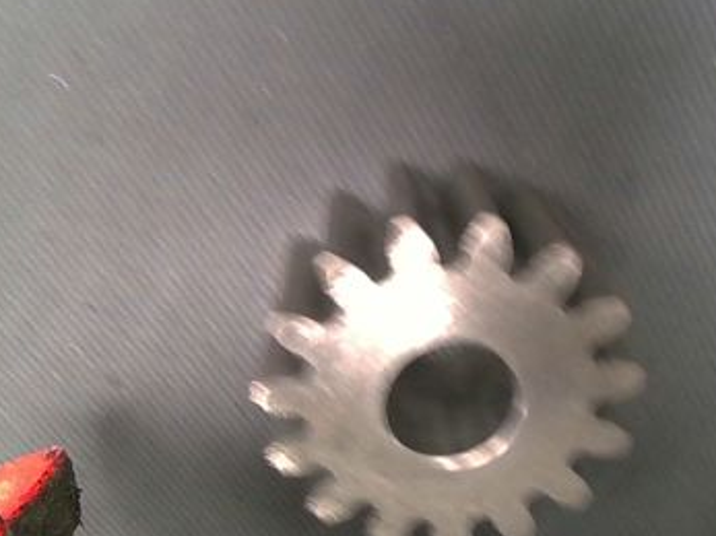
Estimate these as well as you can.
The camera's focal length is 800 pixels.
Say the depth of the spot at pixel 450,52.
9.8 cm

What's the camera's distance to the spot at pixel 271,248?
10.8 cm

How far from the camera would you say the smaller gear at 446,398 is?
9.5 cm

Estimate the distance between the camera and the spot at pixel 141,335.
11.3 cm

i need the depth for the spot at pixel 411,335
8.4 cm

